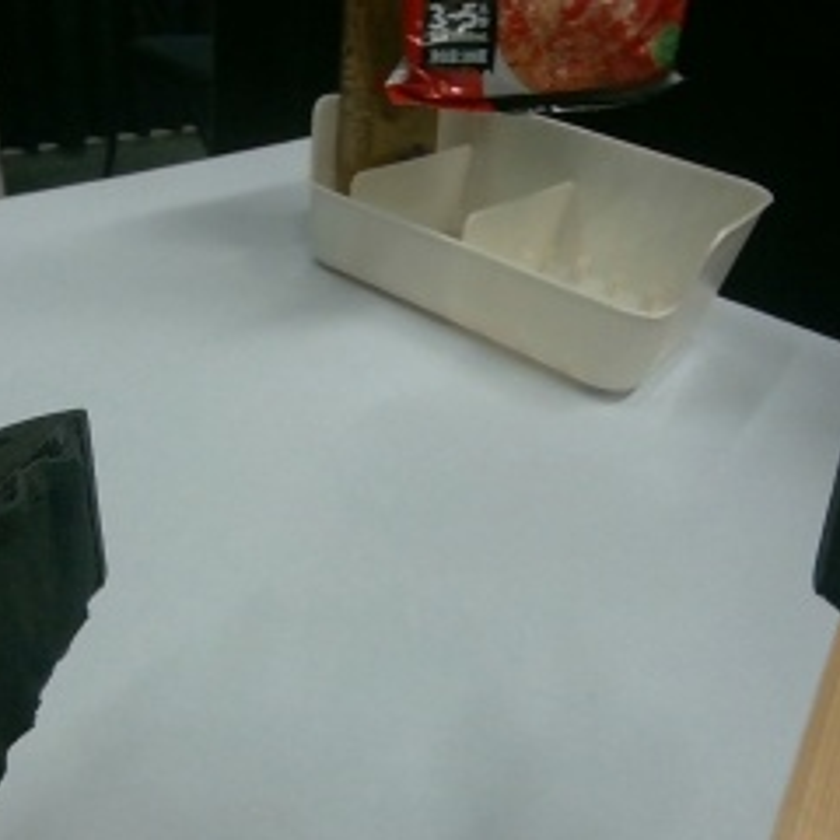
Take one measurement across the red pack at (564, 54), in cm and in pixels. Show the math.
Physical span ~ 12.9 cm
Endpoints: (407, 54), (673, 54)
Apparent span = 673 - 407 = 266 px
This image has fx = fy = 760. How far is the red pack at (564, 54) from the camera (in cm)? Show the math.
Depth = focal length * physical span / apparent span = 760 * 12.9 / 266 = 36.9 cm
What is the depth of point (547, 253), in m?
0.481
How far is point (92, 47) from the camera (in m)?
2.229
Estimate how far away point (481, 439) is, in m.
0.343
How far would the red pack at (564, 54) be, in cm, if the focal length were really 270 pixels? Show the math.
Depth = focal length * physical span / apparent span = 270 * 12.9 / 266 = 13.1 cm
